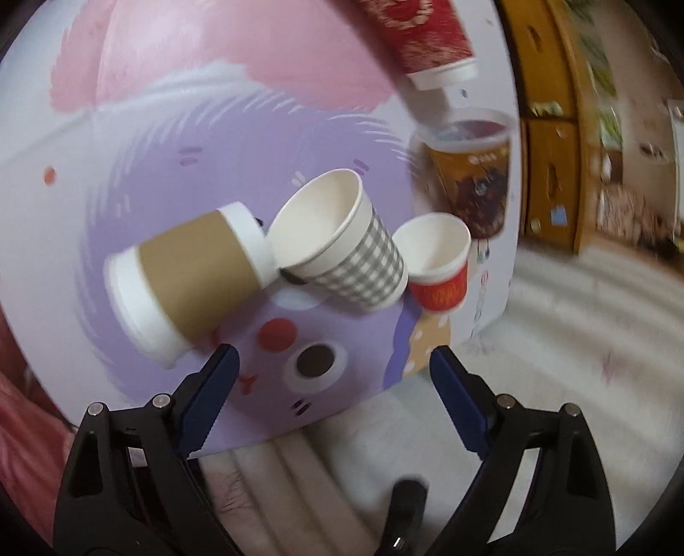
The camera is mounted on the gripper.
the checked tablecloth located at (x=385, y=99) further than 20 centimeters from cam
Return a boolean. Checked tablecloth not visible.
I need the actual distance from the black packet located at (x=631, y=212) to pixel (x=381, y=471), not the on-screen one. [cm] Not visible.
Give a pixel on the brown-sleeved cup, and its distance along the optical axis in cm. (x=187, y=278), 11.9 centimeters
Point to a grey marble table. Grey marble table not found.
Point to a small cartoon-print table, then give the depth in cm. (x=205, y=141), 15.0 centimeters
